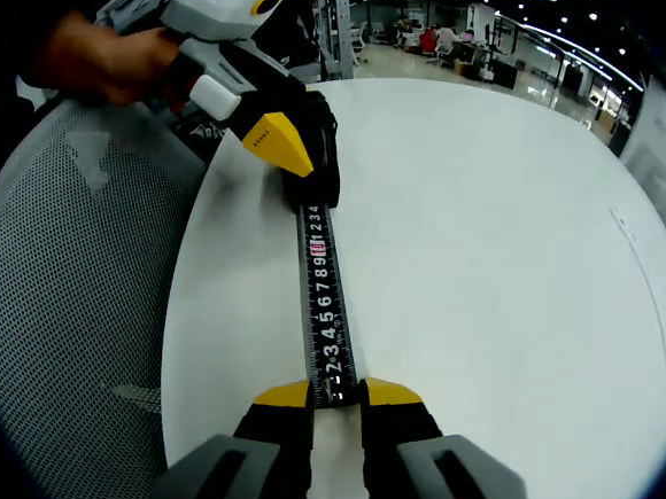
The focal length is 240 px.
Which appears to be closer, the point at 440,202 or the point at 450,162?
the point at 440,202

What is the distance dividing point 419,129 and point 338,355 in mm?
291

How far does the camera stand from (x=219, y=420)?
11.0 centimetres

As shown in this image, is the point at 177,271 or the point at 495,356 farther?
the point at 177,271

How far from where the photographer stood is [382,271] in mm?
161

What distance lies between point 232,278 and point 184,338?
0.196 ft

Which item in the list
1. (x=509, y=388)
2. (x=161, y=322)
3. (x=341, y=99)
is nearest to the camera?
(x=509, y=388)

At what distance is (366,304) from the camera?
0.149 meters

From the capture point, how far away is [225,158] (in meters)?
0.275

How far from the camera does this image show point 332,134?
6.57 inches

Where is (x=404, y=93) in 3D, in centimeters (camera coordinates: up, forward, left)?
(29.2, 36.9, -12.9)

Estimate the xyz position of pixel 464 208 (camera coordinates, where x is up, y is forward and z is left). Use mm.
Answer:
(38, 190, -115)

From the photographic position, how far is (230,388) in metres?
0.123

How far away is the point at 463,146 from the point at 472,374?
259 millimetres

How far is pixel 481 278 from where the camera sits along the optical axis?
15.0 centimetres

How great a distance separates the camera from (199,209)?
22.2 centimetres

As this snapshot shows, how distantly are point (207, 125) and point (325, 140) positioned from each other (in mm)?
958

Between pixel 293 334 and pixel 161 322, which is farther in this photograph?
pixel 161 322

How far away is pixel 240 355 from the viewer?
0.135 metres

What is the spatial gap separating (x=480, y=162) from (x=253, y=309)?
27.7 cm

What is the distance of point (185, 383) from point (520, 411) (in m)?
0.222

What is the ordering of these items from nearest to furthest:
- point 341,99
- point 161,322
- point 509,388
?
point 509,388 → point 161,322 → point 341,99

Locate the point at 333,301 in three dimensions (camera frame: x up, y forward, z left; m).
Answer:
(-0.029, 0.135, 0.000)
